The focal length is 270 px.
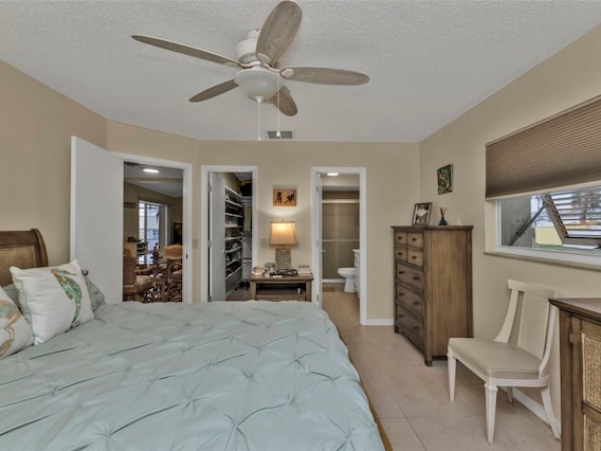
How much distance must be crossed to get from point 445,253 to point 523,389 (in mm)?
1193

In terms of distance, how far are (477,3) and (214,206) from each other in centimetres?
347

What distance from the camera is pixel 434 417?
1.95 m

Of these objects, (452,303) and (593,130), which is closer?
(593,130)

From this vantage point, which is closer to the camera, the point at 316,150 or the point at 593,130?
the point at 593,130

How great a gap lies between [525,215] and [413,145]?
1.91 meters

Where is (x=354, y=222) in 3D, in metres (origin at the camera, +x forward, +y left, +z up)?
(6.62, -1.32, 0.07)

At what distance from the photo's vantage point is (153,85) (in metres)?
2.29

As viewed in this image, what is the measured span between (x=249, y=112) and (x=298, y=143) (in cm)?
108

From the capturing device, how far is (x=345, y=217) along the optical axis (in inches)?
262

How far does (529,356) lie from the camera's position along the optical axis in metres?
1.86

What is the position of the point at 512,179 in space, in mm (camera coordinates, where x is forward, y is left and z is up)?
(2180, -1699, 369)

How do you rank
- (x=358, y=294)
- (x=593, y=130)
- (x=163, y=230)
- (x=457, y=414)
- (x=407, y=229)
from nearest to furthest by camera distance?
(x=593, y=130) < (x=457, y=414) < (x=407, y=229) < (x=358, y=294) < (x=163, y=230)

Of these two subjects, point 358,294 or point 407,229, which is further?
point 358,294

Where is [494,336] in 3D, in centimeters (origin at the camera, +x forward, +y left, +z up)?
(239, -170, -97)

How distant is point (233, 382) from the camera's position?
1088 millimetres

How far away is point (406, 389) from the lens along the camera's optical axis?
2290mm

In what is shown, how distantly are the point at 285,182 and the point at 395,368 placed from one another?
255cm

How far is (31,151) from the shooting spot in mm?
2208

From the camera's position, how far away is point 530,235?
7.17 ft

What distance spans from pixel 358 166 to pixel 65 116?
128 inches

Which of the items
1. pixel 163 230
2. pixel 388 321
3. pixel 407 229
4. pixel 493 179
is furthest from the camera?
pixel 163 230

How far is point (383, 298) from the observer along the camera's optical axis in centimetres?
379
